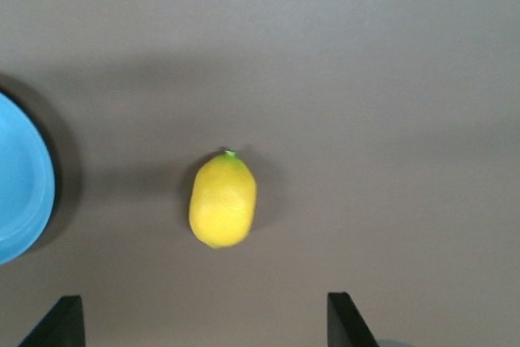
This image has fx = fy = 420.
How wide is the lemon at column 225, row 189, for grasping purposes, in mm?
Close to 57 mm.
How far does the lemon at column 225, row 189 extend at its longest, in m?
0.088 m or so.
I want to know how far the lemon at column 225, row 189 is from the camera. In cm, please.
35.4 cm from the camera.
